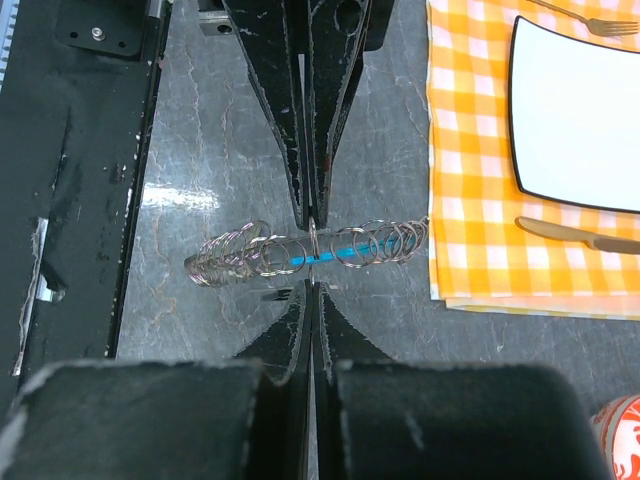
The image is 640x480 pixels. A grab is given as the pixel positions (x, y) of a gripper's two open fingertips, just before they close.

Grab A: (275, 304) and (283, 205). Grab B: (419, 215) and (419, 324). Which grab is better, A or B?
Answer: A

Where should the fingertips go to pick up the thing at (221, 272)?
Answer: [[294, 214], [302, 292]]

